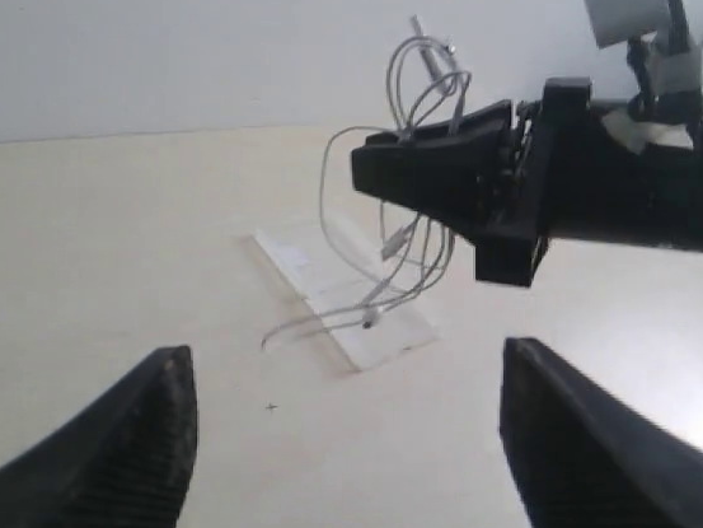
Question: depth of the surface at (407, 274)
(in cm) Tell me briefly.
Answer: The camera sees the surface at (407, 274) at a depth of 67.2 centimetres.

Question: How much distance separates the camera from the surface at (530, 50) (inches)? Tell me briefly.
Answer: In camera coordinates, the surface at (530, 50) has a depth of 40.1 inches.

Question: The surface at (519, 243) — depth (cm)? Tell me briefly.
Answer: From where the picture was taken, the surface at (519, 243) is about 24.9 centimetres away.

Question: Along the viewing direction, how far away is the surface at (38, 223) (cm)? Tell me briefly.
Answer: The surface at (38, 223) lies at roughly 56.5 centimetres from the camera.

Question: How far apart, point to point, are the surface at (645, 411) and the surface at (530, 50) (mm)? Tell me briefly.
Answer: Between the surface at (645, 411) and the surface at (530, 50), the distance is 628 millimetres.

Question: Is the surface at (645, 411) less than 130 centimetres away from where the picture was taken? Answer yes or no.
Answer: yes

